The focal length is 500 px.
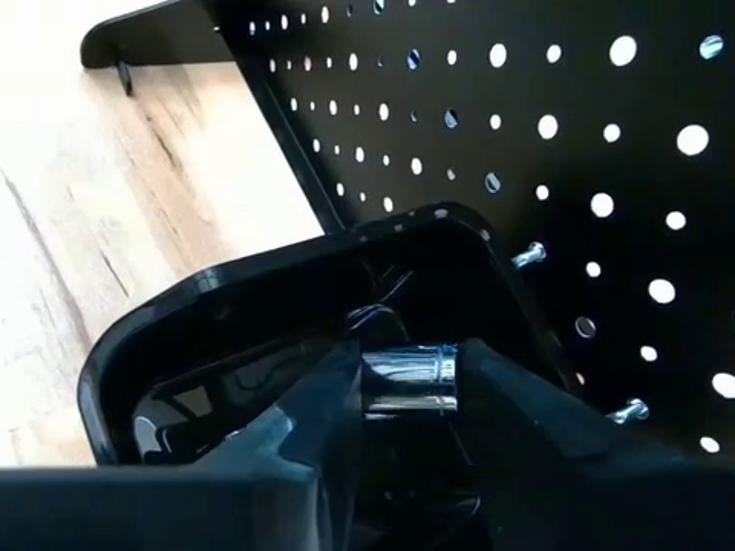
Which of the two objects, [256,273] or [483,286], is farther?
[483,286]

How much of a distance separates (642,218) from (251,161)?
0.193 m

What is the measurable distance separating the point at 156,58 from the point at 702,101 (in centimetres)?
24.8

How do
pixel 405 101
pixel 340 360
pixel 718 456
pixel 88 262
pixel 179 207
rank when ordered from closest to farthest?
pixel 340 360 < pixel 718 456 < pixel 405 101 < pixel 88 262 < pixel 179 207

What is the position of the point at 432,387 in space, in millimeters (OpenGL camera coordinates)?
(13, -22, -99)

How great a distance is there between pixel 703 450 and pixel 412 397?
0.268 feet

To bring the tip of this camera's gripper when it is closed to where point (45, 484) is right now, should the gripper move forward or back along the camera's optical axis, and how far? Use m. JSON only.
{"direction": "back", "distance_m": 0.075}

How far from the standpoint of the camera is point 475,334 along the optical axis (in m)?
0.157

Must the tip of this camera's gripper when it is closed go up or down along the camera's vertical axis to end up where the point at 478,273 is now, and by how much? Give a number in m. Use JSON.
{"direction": "up", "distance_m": 0.019}

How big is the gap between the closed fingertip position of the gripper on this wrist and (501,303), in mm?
48

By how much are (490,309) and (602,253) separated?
3.5 centimetres

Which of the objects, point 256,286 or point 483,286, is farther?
point 483,286

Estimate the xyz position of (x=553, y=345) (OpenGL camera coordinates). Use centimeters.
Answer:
(5.3, -2.0, -14.1)

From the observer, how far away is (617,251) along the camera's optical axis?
12.6cm

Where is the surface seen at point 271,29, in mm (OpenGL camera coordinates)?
(-46, 118, -237)

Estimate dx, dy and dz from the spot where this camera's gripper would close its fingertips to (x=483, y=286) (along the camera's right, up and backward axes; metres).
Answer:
(0.024, 0.015, -0.040)

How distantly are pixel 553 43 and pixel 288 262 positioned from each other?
0.281ft

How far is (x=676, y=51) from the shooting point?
0.102m

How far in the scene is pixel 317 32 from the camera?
0.206 meters

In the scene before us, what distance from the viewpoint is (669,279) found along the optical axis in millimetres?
118

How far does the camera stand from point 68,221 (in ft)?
0.670

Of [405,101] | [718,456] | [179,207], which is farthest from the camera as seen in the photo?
[179,207]

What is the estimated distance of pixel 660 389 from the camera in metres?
0.127

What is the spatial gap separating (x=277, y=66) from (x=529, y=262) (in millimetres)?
164

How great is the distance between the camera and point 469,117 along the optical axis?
0.153 meters

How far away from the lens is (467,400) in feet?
0.308

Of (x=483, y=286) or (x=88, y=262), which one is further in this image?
(x=88, y=262)
